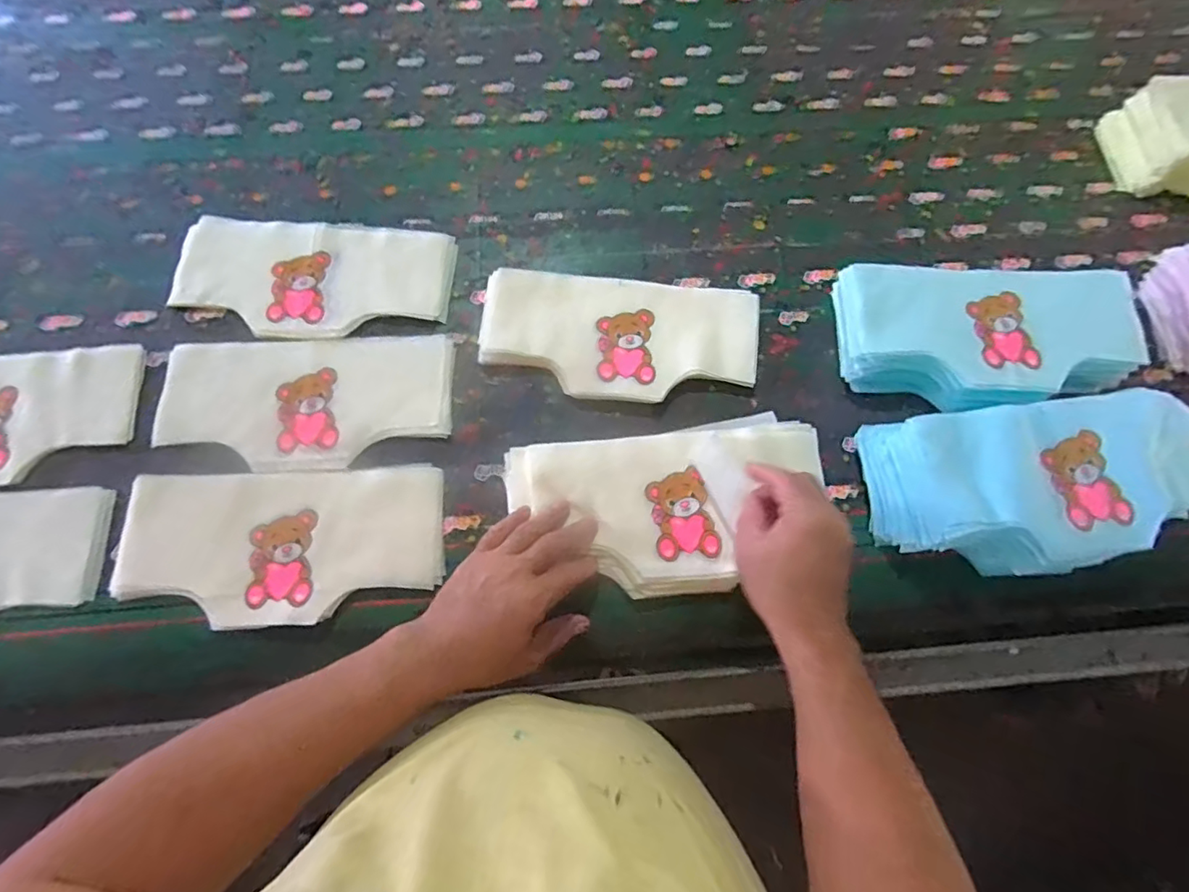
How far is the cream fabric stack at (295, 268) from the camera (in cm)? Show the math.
Edges: (174, 272), (451, 290)
Physical size: about 30.4 cm
Apparent size = sqrt((451 - 174)^2 + (290 - 272)^2) = 278 px
Focal length: about 560 px
Distance = focal length * physical size / apparent size = 560 * 30.4 / 278 = 61.2 cm
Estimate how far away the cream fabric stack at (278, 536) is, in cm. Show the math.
Edges: (115, 556), (442, 543)
Physical size: about 30.3 cm
Apparent size = sqrt((442 - 115)^2 + (556 - 543)^2) = 327 px
Distance = focal length * physical size / apparent size = 560 * 30.3 / 327 = 51.9 cm
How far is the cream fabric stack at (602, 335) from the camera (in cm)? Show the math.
Edges: (478, 328), (758, 355)
Physical size: about 29.7 cm
Apparent size = sqrt((758 - 478)^2 + (355 - 328)^2) = 281 px
Distance = focal length * physical size / apparent size = 560 * 29.7 / 281 = 59.2 cm
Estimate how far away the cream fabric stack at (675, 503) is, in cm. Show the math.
Edges: (506, 505), (822, 467)
Physical size: about 30.4 cm
Apparent size = sqrt((822 - 506)^2 + (505 - 467)^2) = 318 px
Distance = focal length * physical size / apparent size = 560 * 30.4 / 318 = 53.5 cm
